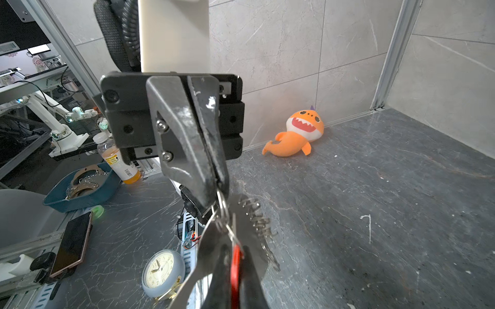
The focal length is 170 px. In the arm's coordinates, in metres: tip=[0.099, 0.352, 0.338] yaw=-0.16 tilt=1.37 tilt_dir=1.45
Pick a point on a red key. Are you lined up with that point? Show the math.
Red key: pixel (235, 262)
Where the gripper would land if lowered straight down: below the picture
Error right in the picture ≈ 0.003 m
Error up in the picture ≈ -0.010 m (measured in the arm's xy plane; from this camera angle, the point appears above the landing spot)
Picture right, in the arm's axes = (cos(yaw), sin(yaw)) = (cos(-0.16), sin(-0.16)) = (0.987, -0.159)
Picture up, in the arm's axes = (-sin(yaw), cos(yaw)) = (0.159, 0.987)
Move = error right · picture right + error up · picture up = 0.003 · (0.987, -0.159) + (-0.010) · (0.159, 0.987) = (0.001, -0.010) m
New position = tip + move = (0.099, 0.352) + (0.001, -0.010) = (0.100, 0.342) m
Distance to move = √(0.001² + (-0.010)²) = 0.010 m
Lined up (within 0.02 m)? 0.010 < 0.02, so yes
